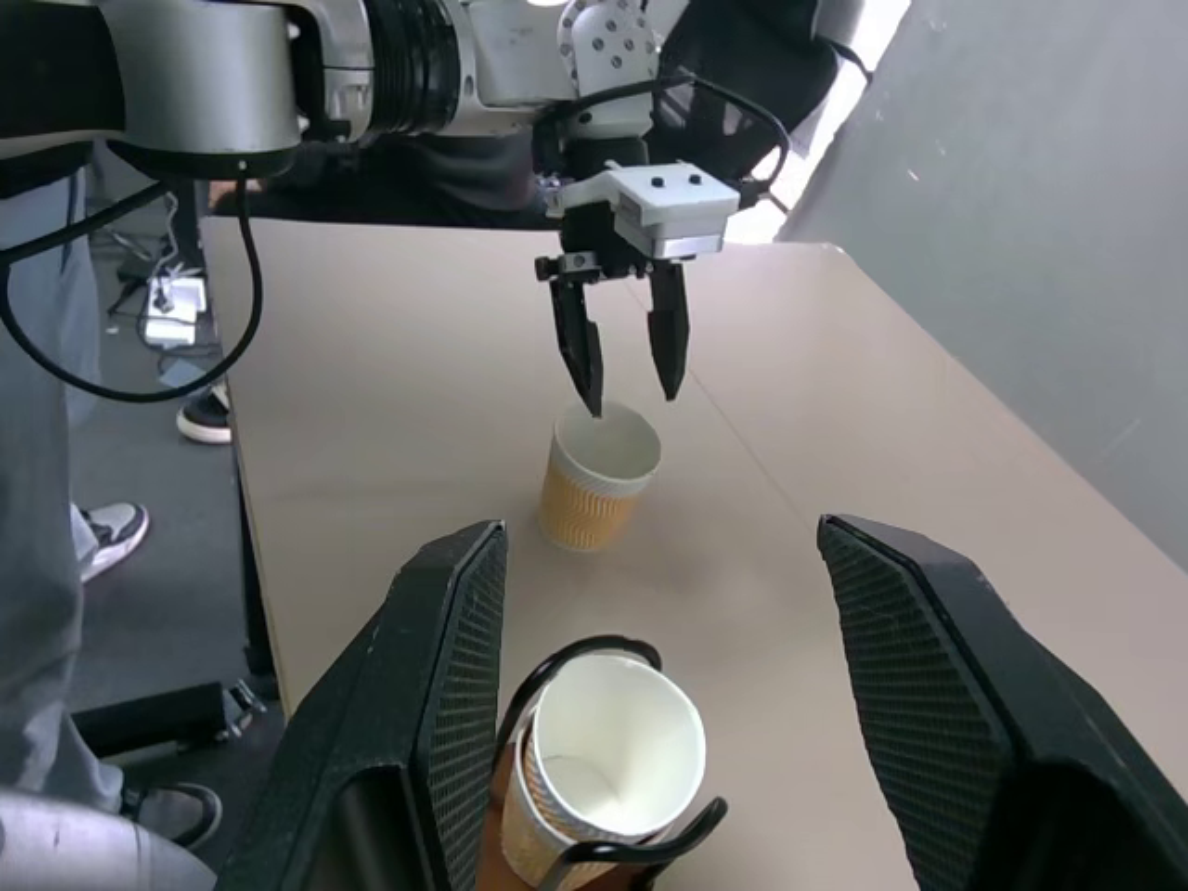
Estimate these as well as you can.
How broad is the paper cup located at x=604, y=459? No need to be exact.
60 millimeters
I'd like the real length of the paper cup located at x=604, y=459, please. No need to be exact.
97 millimeters
